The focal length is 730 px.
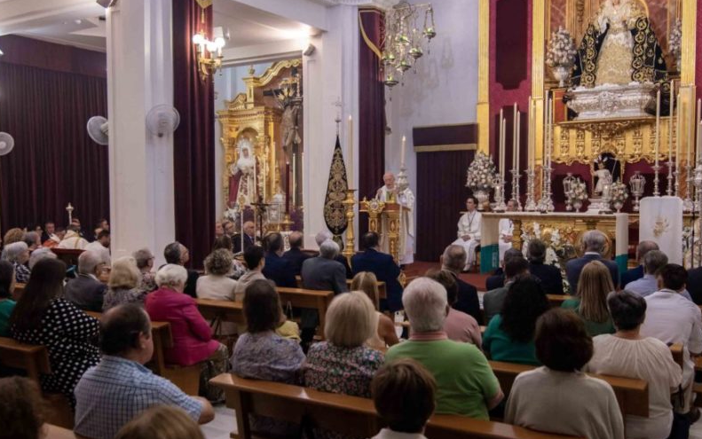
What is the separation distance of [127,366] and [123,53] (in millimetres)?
6141

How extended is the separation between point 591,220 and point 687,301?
5194mm

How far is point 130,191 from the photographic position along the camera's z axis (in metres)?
8.07

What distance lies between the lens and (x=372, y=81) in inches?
444

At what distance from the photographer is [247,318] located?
332 centimetres

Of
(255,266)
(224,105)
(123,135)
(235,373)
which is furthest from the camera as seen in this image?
(224,105)

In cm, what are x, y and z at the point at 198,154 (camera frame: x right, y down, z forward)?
(-177, -75, 847)

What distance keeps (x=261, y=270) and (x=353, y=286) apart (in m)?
1.56

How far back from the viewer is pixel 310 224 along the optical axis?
1116 centimetres

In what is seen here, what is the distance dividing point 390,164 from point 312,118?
82.0 inches

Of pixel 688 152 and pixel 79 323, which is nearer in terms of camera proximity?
pixel 79 323

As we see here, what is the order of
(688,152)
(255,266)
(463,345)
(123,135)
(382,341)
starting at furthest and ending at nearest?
(688,152)
(123,135)
(255,266)
(382,341)
(463,345)

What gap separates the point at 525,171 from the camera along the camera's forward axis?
1167 cm

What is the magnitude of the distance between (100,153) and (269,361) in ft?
38.7

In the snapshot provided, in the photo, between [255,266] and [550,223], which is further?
[550,223]

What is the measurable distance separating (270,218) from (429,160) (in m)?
3.24

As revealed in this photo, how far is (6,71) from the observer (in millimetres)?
12287

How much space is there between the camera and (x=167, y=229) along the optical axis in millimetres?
8229

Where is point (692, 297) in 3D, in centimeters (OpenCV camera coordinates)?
(244, 56, 512)

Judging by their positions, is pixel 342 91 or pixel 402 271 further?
pixel 342 91

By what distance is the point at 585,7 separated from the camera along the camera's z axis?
11.5 meters

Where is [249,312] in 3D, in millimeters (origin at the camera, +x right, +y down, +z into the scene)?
(-459, 423, 3296)

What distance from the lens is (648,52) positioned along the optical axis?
10914 mm
